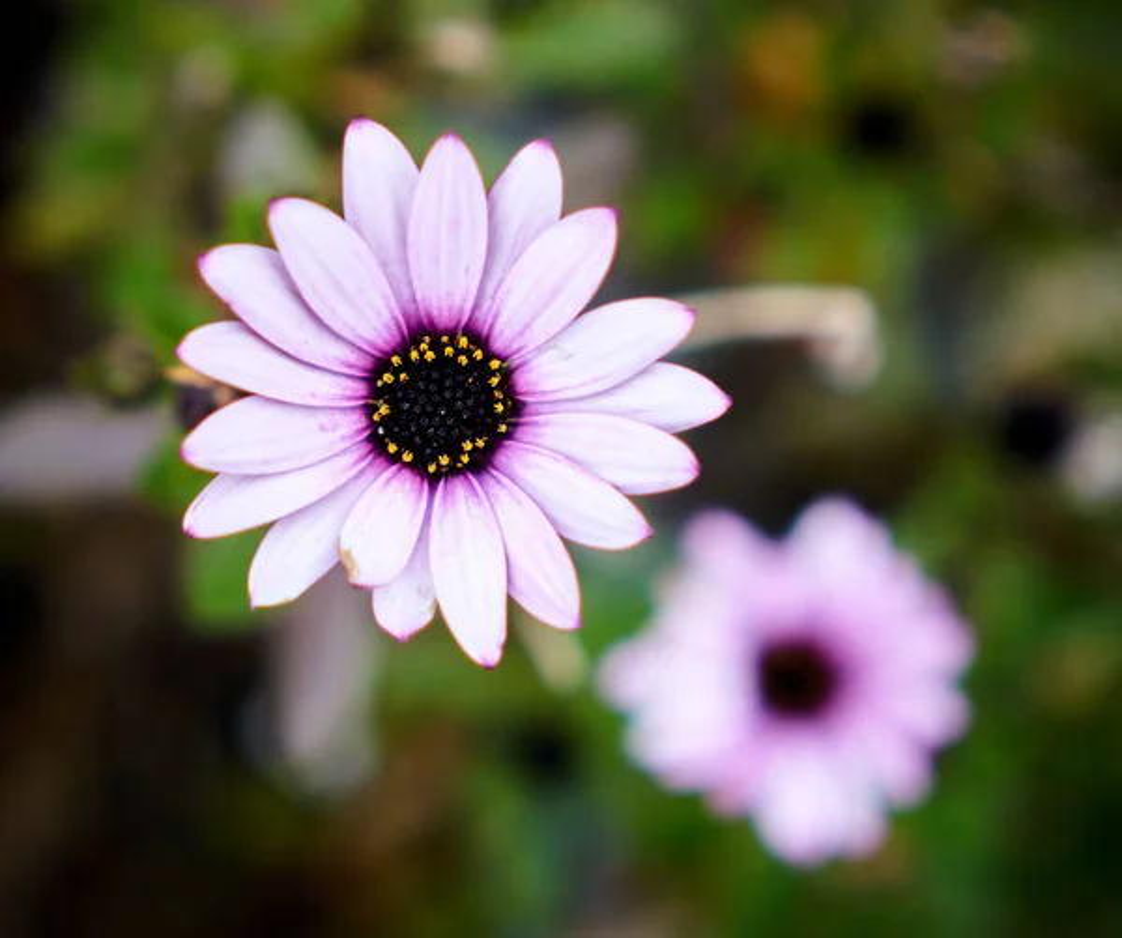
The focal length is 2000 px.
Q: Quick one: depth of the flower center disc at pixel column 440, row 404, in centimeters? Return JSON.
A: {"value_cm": 21.6}
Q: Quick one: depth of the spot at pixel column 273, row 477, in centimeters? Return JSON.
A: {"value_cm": 19.8}
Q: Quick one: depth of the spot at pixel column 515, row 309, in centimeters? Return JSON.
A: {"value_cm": 20.4}
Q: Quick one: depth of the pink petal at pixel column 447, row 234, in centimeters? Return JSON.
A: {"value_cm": 19.7}
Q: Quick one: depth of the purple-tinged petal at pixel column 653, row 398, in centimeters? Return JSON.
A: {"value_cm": 20.2}
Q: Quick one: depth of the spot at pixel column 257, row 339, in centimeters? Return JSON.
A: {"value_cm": 19.9}
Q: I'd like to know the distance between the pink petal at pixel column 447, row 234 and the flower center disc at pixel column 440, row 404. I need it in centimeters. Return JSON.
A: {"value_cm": 2.5}
